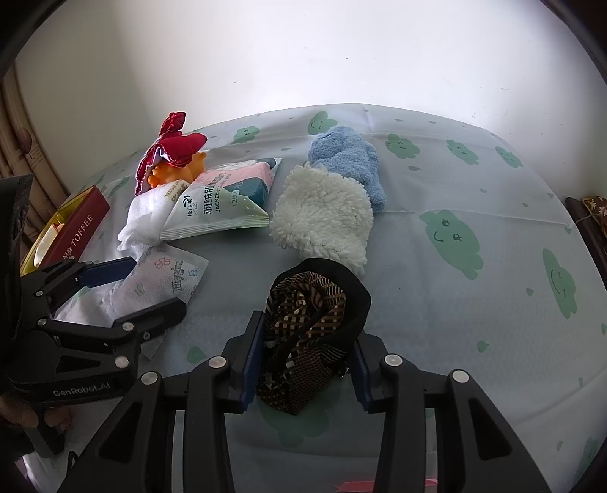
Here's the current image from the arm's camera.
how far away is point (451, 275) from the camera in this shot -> 0.131 metres
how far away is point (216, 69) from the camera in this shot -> 0.309 metres
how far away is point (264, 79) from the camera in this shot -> 0.326 metres
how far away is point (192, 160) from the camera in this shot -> 0.228 metres
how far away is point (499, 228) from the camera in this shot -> 0.149 metres
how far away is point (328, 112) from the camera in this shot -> 0.332 metres
